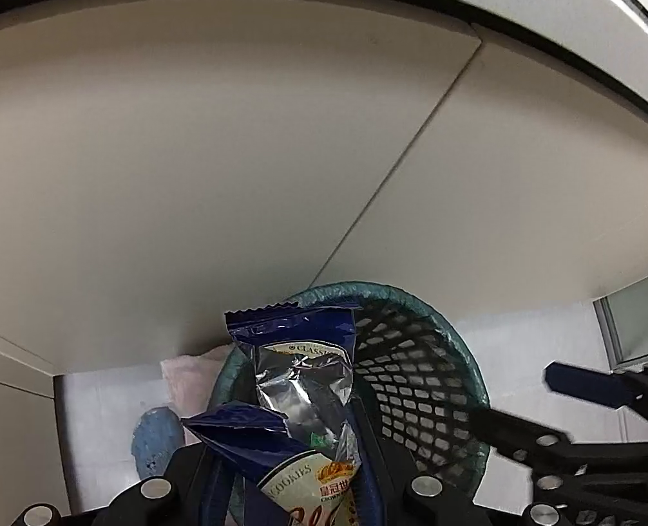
> Estimate the camera's range to the point at (268, 378).
About 10.7 centimeters
> distance from camera to the point at (82, 235)?
About 24.0 centimeters
> Guess how far the point at (505, 306) is from the lens.
About 79.9 centimeters
> Need the farther of the point at (108, 38) and the point at (103, 265) from the camera.
The point at (103, 265)
> Which is farther away in this picture, the point at (546, 436) or the point at (495, 331)?
The point at (495, 331)
> Tell me how far it is between the point at (103, 265) and the point at (546, 436).
About 31.9 centimeters
